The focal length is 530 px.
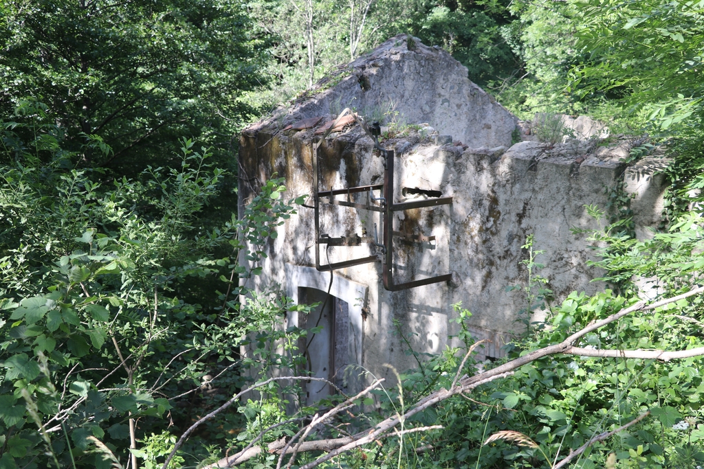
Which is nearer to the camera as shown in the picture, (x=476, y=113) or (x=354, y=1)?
(x=476, y=113)

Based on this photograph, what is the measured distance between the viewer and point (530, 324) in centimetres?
308

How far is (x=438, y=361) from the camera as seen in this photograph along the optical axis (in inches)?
116

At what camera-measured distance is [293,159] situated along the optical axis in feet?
17.4

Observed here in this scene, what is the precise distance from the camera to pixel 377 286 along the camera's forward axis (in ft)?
14.6

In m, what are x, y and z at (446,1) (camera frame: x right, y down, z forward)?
(3.27, -8.10, 18.20)

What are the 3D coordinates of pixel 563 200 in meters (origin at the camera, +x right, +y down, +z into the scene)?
(1.32, -0.21, 3.27)

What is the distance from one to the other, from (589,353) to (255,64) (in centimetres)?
827

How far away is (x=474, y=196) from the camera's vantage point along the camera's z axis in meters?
3.74

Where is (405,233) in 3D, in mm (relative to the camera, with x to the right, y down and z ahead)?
(430, -6, 4242)

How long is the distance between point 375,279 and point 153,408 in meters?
2.37

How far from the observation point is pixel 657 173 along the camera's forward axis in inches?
114

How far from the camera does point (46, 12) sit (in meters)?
6.62

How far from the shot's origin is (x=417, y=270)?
416cm

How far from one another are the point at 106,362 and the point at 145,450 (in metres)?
2.50

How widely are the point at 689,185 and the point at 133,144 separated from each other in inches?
289

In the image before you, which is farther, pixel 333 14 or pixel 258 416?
pixel 333 14

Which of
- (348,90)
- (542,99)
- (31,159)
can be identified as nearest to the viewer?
(31,159)

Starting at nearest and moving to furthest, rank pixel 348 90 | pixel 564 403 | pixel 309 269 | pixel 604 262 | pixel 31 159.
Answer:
pixel 564 403 < pixel 604 262 < pixel 31 159 < pixel 309 269 < pixel 348 90

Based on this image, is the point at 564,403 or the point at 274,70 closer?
the point at 564,403

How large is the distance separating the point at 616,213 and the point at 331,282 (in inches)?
95.4

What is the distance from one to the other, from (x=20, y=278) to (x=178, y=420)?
151 inches

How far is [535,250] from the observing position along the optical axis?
3.31 meters
